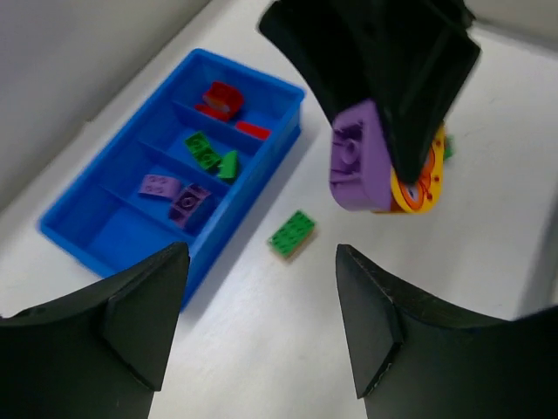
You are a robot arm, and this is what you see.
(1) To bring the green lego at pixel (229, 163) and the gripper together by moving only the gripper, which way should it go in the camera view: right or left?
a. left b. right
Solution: a
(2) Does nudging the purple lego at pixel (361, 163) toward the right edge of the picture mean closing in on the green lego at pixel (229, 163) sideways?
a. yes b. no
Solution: b
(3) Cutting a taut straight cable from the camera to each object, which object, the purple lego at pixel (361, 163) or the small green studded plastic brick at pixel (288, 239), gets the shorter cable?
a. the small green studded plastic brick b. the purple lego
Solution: b
